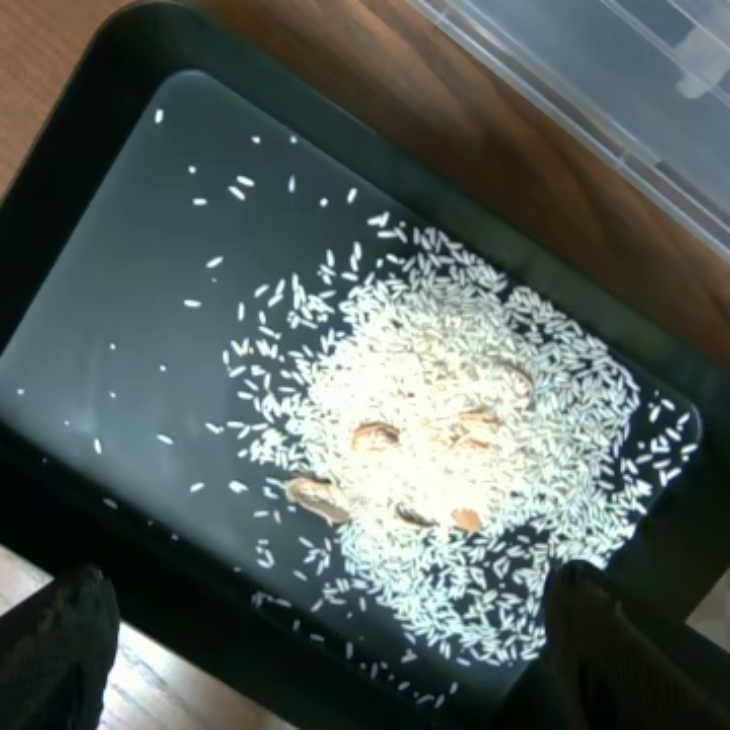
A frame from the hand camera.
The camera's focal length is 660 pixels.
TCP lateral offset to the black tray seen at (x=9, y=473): 5 in to the left
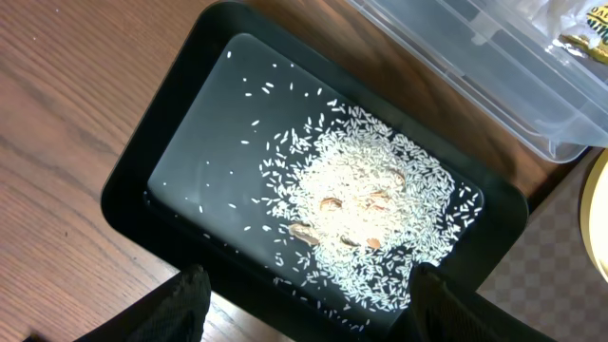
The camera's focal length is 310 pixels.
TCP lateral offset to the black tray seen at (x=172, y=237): 4 in to the left
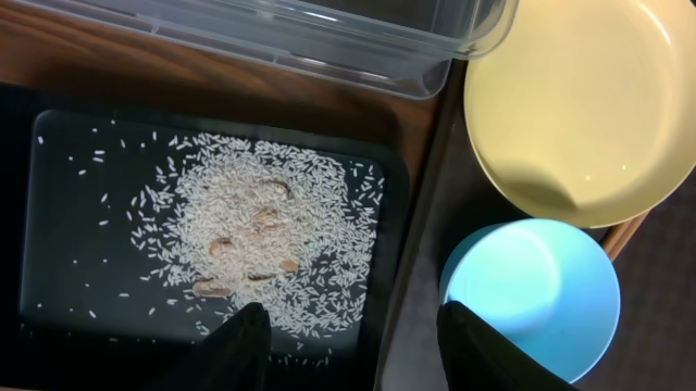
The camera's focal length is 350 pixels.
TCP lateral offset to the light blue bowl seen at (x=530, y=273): 5 in to the right
